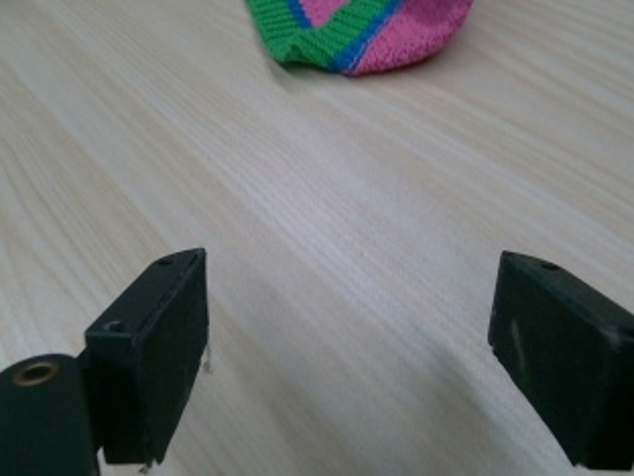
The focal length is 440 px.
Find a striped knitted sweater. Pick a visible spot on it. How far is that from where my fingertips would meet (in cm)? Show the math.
Where the fingertips would meet: at (340, 277), depth ≈ 11.2 cm
Striped knitted sweater: at (356, 37), depth ≈ 17.6 cm
Ahead = object depth − fingertip depth = 17.6 − 11.2 = 6.4 cm
Right of the fingertips ≈ 1.2 cm
Down from the fingertips ≈ -9.1 cm
Total distance = √(ahead² + right² + down²) = √(6.4² + 1.2² + (-9.1)²) = 11.2 cm
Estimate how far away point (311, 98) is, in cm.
17.4
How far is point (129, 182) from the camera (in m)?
0.160
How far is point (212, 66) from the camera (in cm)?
18.8
